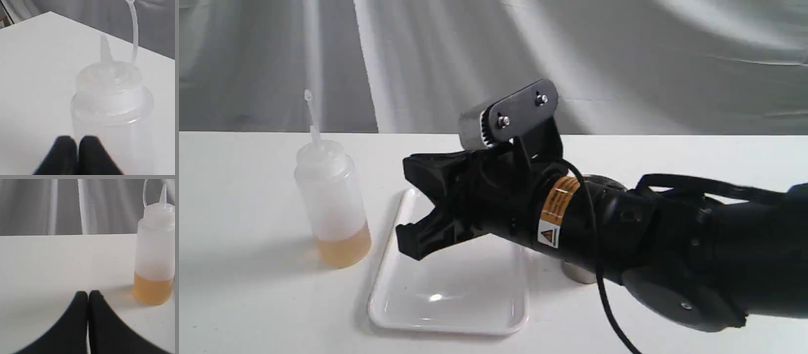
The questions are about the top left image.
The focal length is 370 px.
Query: Guess how far the point at (57, 85) is from the lens.
(A) 637 millimeters (B) 1046 millimeters
Result: (A)
Query: Which object lies further away from the lens, the point at (165, 127) or the bottle seen at (113, 110)?
(A) the point at (165, 127) (B) the bottle seen at (113, 110)
Result: (A)
Query: What is the direct line distance between the bottle seen at (113, 110) and the point at (57, 85)?
(A) 176 millimeters (B) 355 millimeters (C) 87 millimeters (D) 43 millimeters
Result: (B)
Query: The point at (8, 101) and the point at (91, 54): which of them is farther from the lens?
(A) the point at (8, 101) (B) the point at (91, 54)
Result: (B)
Query: Estimate how far the point at (91, 54) lies from the point at (82, 36) in the physical scene.
(A) 94 millimeters (B) 42 millimeters (C) 141 millimeters (D) 63 millimeters
Result: (A)
Query: What's the additional depth of the point at (26, 58) compared with the point at (60, 87)?
(A) 478 millimeters (B) 52 millimeters (C) 228 millimeters (D) 109 millimeters
Result: (D)
